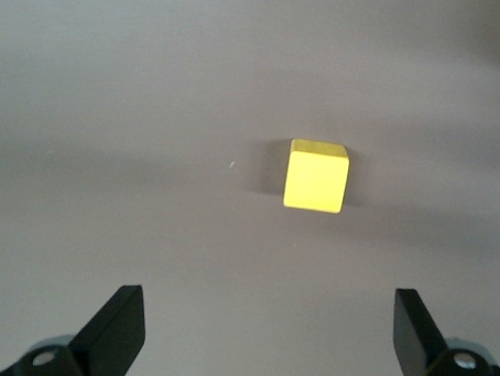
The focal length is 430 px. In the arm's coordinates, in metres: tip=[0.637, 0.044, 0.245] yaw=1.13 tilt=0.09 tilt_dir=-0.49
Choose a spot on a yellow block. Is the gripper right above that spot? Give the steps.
Yellow block: pixel (316, 175)
Where the gripper would land: (286, 167)
Gap right in the image ≈ 0.024 m
Gap up in the image ≈ -0.007 m
Image right, in the arm's axes = (cos(yaw), sin(yaw)) = (cos(1.13), sin(1.13)) = (0.427, 0.904)
Image up, in the arm's axes = (-sin(yaw), cos(yaw)) = (-0.904, 0.427)
Move = gap right × image right + gap up × image up = 0.024 × (0.427, 0.904) + (-0.007) × (-0.904, 0.427) = (0.017, 0.019) m
New position = tip + move = (0.637, 0.044) + (0.017, 0.019) = (0.654, 0.063) m
Length of the move = √(0.017² + 0.019²) = 0.025 m
Lined up (within 0.02 m)? 0.025 ≥ 0.02, so no
